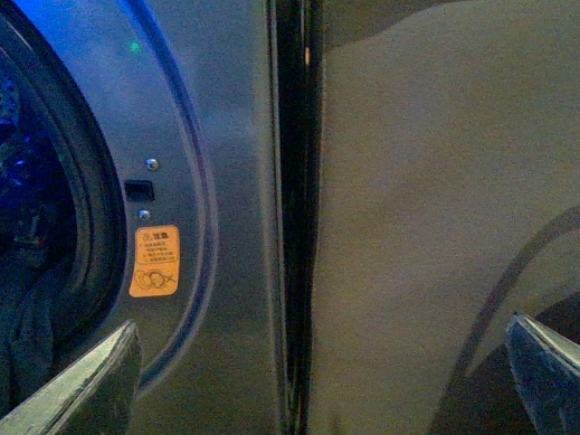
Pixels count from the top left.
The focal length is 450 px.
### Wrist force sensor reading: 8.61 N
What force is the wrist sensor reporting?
8.61 N

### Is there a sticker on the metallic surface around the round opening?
Yes, there is a sticker on it.

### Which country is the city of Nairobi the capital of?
Kenya

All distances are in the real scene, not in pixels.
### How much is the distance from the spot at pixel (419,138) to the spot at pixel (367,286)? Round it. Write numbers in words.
Twelve centimetres

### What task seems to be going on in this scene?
Loading or unloading laundry

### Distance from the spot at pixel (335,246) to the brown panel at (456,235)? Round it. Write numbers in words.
Eight centimetres

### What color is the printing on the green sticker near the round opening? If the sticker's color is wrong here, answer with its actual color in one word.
Orange

